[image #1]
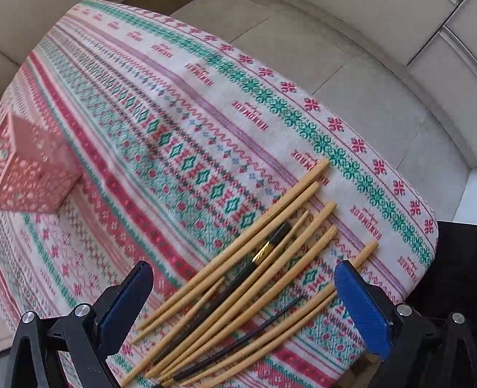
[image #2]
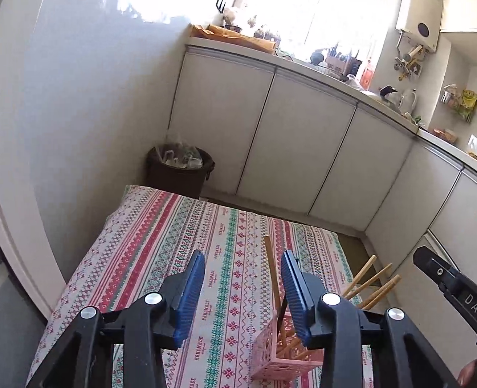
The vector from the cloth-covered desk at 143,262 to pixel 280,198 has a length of 840 mm.
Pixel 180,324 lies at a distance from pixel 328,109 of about 995 mm.
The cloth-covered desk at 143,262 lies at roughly 369 mm from the camera.
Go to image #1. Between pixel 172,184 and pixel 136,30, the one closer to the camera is pixel 172,184.
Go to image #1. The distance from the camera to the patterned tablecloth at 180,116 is 238 mm.
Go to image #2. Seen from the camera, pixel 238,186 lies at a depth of 1093 mm.
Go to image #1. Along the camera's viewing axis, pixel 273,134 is 228 mm out.
